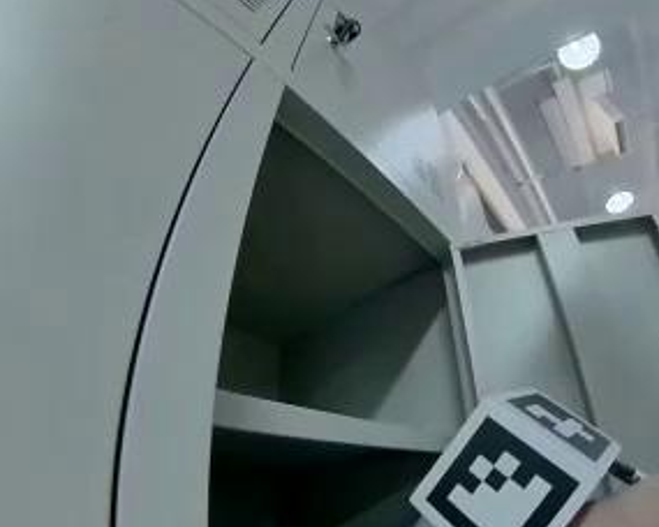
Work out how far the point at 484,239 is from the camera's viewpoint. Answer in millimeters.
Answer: 378 millimeters.
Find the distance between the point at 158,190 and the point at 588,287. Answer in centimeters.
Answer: 35.9 centimeters.
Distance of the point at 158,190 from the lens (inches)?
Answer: 6.0 inches.
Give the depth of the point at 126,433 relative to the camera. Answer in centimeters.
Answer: 10.0 centimeters.
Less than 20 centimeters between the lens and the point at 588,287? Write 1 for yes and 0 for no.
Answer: 0
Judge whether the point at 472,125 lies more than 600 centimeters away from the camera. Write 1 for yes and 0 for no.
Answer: 0
